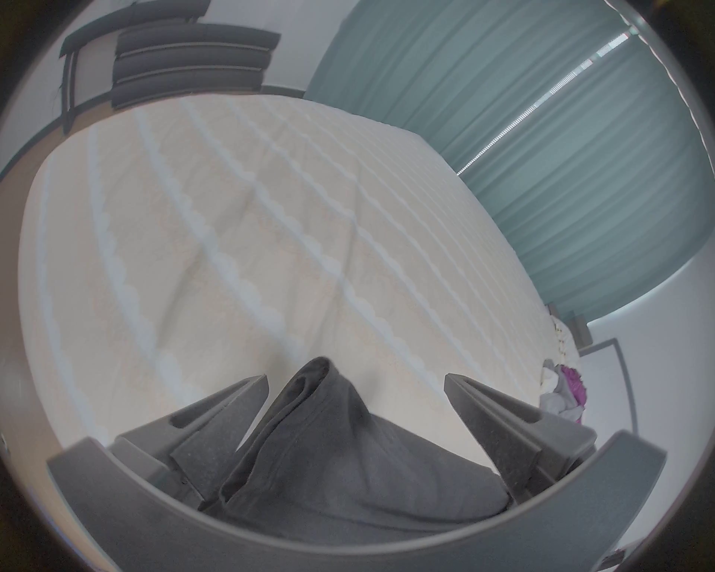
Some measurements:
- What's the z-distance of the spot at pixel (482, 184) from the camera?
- 111.9cm
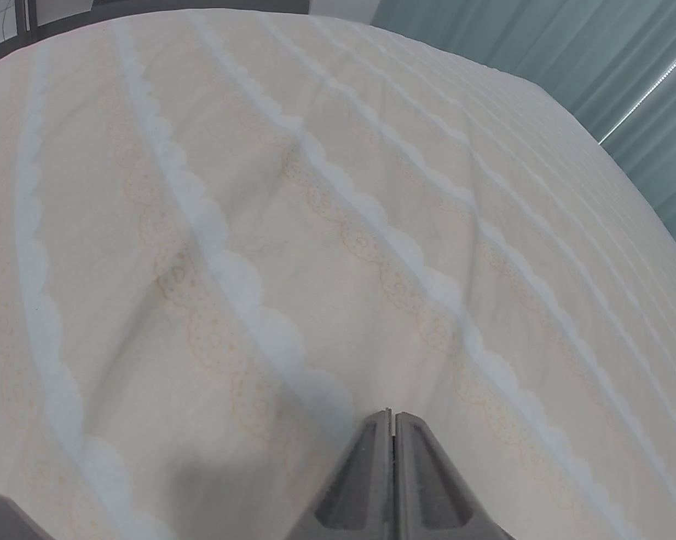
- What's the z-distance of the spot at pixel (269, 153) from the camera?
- 15.7cm
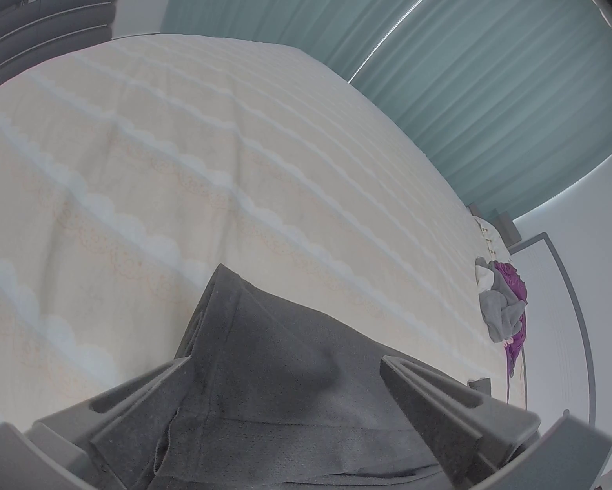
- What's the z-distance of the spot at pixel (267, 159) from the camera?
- 21.0cm
